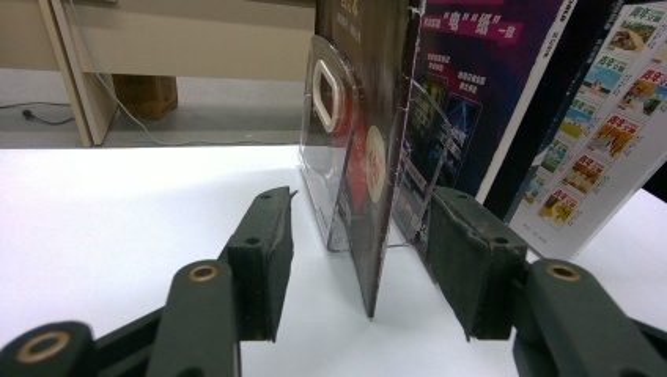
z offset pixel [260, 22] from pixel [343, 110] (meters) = 1.121
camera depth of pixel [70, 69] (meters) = 1.263
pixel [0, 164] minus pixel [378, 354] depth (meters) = 0.094
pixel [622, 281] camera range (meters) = 0.324
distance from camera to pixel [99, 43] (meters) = 1.252
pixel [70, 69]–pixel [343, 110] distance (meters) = 1.470
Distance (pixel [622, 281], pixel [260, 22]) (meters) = 1.412
